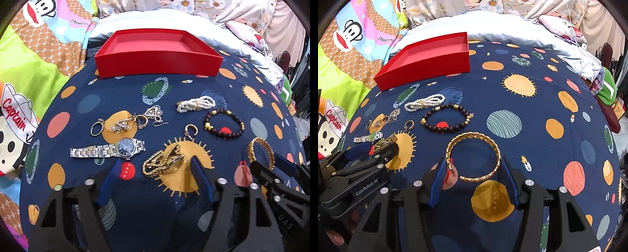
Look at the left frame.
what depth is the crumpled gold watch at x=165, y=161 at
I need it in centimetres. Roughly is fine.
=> 11
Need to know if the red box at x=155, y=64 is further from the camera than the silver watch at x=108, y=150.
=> yes
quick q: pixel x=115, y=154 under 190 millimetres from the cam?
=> yes
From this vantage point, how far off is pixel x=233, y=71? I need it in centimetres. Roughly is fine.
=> 25
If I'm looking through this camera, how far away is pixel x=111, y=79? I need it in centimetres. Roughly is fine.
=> 20
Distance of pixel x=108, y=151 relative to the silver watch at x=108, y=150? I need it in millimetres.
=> 1
